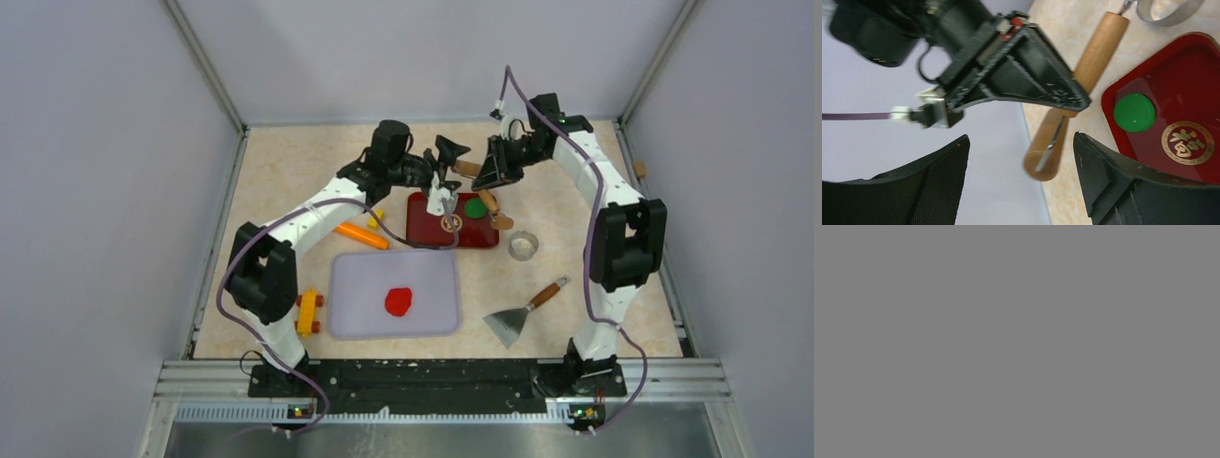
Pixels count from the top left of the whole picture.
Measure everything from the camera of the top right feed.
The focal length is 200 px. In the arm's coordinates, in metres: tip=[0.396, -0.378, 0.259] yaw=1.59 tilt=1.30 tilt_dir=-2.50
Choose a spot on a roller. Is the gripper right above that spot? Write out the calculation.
Roller: at (1085, 79)
Spot straight below the gripper: (1191, 131)
Gap right in the picture ≈ 0.011 m (measured parallel to the ground, though from here the point appears left of the landing spot)
Gap up in the picture ≈ 0.047 m
Picture right, in the arm's axes = (cos(yaw), sin(yaw)) = (cos(1.59), sin(1.59)) = (-0.019, 1.000)
Picture up, in the arm's axes = (-sin(yaw), cos(yaw)) = (-1.000, -0.019)
Move = gap right × picture right + gap up × picture up = 0.011 × (-0.019, 1.000) + 0.047 × (-1.000, -0.019) = (-0.047, 0.010) m
Goal = tip + move = (0.396, -0.378) + (-0.047, 0.010) = (0.349, -0.368) m
Length of the move = √((-0.047)² + 0.010²) = 0.048 m
Lined up (within 0.02 m)? 0.048 ≥ 0.02, so no
